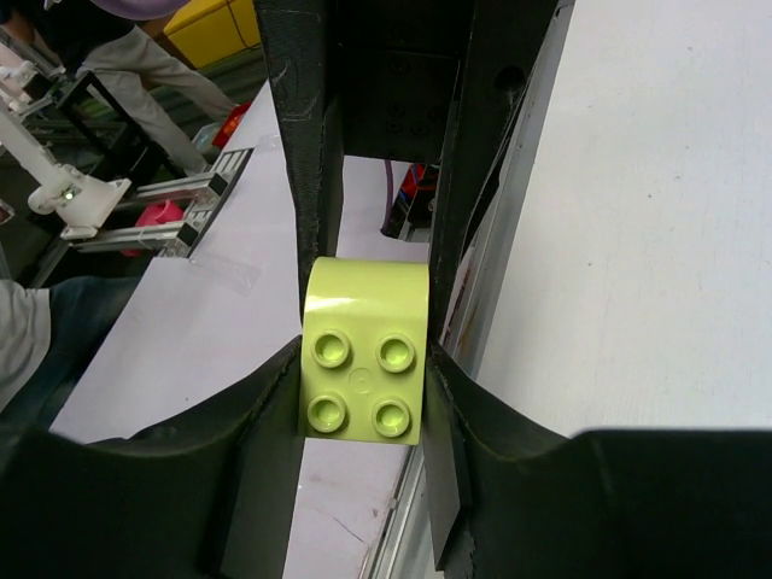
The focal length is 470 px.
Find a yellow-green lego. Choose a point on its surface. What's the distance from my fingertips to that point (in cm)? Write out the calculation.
Where the fingertips would meet: at (366, 349), depth ≈ 14.9 cm
Yellow-green lego: at (363, 356), depth ≈ 11.9 cm
Ahead = object depth − fingertip depth = 11.9 − 14.9 = -3.0 cm
Right of the fingertips ≈ 0.1 cm
Down from the fingertips ≈ -0.2 cm
Straight-line distance = √(ahead² + right² + down²) = √((-3.0)² + 0.1² + (-0.2)²) = 3.0 cm
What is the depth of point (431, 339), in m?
0.140
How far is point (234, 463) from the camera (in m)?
0.069
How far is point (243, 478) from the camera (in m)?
0.073
